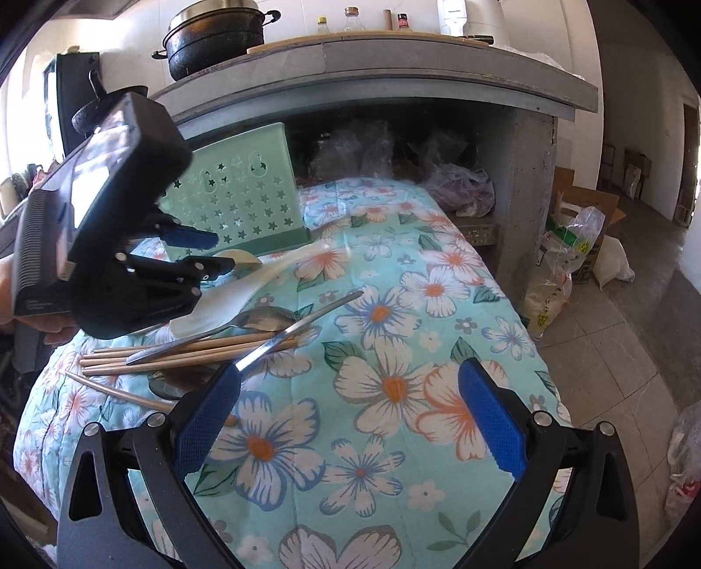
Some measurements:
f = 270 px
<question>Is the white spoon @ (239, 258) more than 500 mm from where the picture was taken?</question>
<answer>no</answer>
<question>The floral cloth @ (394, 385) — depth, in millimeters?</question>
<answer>157 mm</answer>
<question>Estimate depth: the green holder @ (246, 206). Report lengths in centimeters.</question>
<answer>26.7 cm</answer>
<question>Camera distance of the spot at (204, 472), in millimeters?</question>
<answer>110 mm</answer>
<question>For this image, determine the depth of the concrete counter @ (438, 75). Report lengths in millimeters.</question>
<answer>315 mm</answer>
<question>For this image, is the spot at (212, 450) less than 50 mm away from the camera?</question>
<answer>no</answer>
